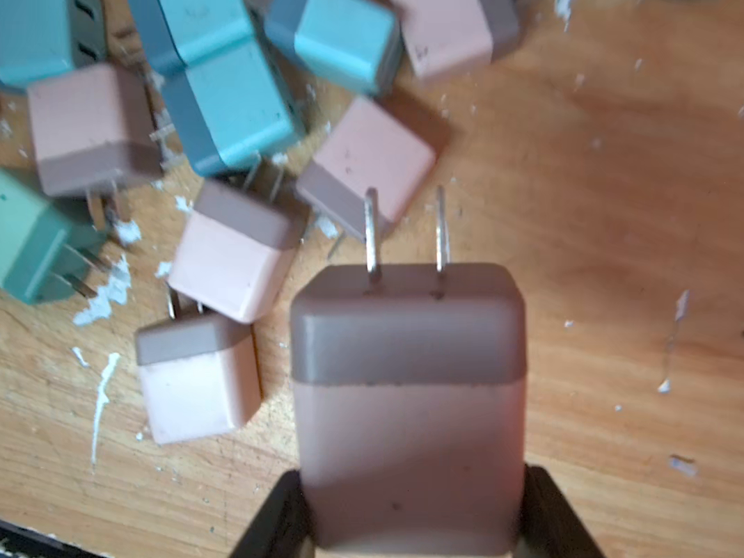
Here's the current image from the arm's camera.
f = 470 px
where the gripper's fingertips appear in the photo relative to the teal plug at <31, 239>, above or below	below
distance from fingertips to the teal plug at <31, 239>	19.5 cm
